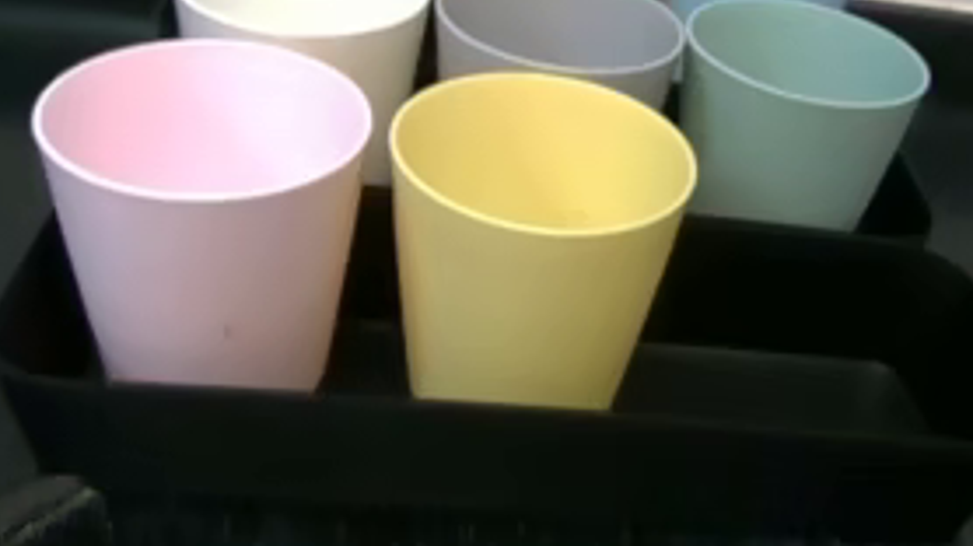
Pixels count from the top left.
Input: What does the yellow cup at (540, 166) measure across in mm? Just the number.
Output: 62
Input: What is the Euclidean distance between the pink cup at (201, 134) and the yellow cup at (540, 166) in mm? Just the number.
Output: 88
